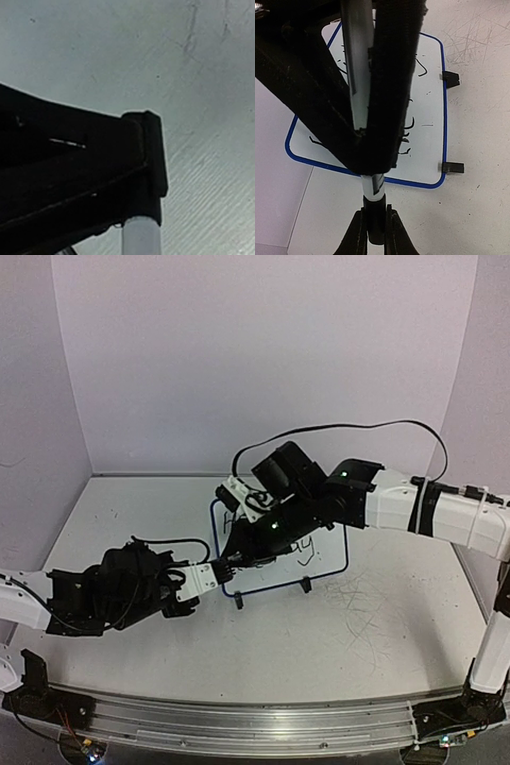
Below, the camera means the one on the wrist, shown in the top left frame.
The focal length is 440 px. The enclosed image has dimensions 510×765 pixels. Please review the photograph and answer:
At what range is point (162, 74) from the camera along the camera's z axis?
32.4 centimetres

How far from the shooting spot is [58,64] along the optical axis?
1.237 ft

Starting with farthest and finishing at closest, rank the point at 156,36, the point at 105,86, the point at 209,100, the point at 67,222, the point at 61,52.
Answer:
the point at 61,52 → the point at 105,86 → the point at 156,36 → the point at 209,100 → the point at 67,222

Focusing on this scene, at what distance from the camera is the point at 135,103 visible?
33.5 cm

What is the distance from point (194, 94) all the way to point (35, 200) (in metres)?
0.21

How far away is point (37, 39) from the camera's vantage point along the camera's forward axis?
1.283 ft

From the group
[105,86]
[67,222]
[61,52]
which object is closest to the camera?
[67,222]

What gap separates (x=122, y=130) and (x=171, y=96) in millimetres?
198

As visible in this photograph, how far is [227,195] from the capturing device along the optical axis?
0.29 m

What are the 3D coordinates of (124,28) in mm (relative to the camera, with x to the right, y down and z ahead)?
(-3, -79, 344)

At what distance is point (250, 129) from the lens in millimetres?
289

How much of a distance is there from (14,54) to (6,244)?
30.9 centimetres

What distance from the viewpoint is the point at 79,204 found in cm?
12.5

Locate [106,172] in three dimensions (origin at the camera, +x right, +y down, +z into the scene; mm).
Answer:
(-6, 12, 118)

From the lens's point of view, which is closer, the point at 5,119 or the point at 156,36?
the point at 5,119

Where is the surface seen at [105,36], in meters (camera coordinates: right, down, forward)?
(-0.018, -0.074, 0.352)

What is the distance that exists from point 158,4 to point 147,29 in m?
0.02

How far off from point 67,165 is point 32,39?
300 mm

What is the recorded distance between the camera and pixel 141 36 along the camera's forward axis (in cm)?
33.5

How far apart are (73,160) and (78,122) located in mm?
15

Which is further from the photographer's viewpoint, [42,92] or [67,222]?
[42,92]

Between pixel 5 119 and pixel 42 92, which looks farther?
pixel 42 92

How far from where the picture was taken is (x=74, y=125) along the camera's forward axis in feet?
0.42
